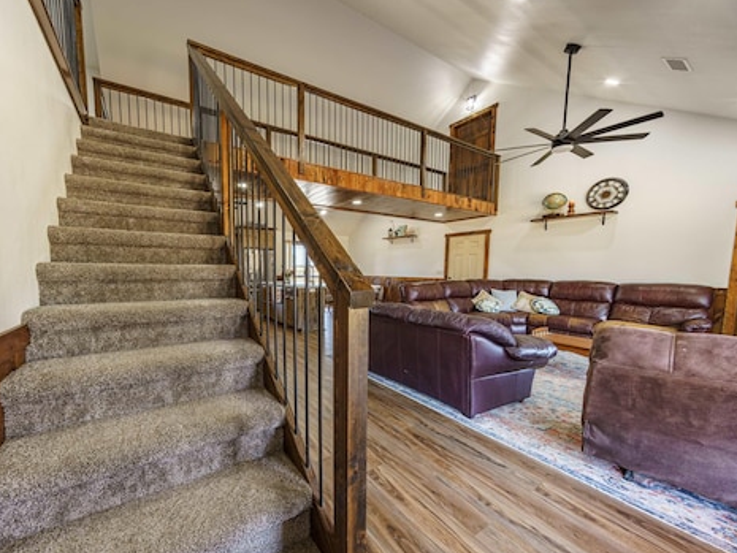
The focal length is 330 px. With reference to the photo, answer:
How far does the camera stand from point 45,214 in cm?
143

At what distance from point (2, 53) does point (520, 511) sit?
9.52 feet

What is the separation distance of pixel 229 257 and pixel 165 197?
30.5 inches

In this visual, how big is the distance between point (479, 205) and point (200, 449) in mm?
6495

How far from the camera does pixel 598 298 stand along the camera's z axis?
5566 millimetres

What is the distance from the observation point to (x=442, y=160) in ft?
26.3

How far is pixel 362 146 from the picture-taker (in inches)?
285

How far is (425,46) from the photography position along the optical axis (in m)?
5.88

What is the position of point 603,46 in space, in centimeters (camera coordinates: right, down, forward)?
(226, -227, 391)

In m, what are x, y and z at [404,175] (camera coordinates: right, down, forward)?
(0.69, -2.26, 7.91)

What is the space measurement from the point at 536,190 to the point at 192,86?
5.77m

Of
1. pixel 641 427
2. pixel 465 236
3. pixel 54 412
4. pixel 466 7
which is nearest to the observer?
pixel 54 412

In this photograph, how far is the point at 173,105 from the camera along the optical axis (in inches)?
204

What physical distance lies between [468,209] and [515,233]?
1.03 meters

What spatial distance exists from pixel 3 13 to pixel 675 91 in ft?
19.4

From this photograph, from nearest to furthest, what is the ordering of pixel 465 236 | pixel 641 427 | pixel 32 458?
pixel 32 458 < pixel 641 427 < pixel 465 236

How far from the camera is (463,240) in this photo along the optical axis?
24.8ft

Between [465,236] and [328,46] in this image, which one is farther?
[465,236]

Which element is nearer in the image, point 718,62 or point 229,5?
point 718,62

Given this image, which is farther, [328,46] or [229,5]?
[328,46]

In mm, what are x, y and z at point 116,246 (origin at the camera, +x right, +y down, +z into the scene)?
(-1435, -166, 1661)

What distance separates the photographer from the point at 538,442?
2.27m

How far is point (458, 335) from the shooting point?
2524mm
